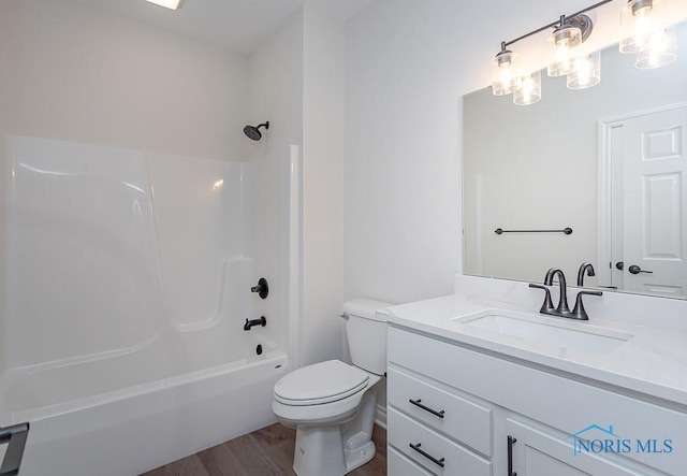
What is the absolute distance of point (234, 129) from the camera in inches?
110

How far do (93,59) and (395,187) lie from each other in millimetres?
2085

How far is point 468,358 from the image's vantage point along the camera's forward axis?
3.33 feet

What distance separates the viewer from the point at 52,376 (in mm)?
1860

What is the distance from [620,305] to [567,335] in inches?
8.4

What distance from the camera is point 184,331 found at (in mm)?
2299

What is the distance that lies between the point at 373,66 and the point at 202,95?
136 centimetres

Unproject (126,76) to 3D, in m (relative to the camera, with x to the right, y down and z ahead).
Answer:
(-1.45, -1.08, 2.31)

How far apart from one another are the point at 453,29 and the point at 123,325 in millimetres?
2461

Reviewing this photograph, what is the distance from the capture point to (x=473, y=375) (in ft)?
3.28

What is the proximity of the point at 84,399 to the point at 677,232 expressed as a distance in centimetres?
233

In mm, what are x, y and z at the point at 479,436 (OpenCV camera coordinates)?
(386, 565, 982)

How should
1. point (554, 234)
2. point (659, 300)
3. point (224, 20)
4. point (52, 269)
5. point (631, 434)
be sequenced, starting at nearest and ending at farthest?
point (631, 434), point (659, 300), point (554, 234), point (52, 269), point (224, 20)

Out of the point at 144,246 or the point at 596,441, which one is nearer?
the point at 596,441

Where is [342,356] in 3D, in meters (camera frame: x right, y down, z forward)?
(0.00, 0.79, 2.30)

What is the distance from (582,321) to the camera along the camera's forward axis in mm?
1152

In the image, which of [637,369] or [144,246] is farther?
[144,246]

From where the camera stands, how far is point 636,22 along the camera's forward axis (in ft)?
3.59

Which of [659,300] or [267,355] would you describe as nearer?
[659,300]

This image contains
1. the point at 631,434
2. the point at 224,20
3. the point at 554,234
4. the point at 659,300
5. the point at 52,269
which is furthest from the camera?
the point at 224,20

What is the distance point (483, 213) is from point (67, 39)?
2639mm

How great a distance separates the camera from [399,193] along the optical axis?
76.2 inches

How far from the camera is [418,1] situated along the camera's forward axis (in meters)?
1.82
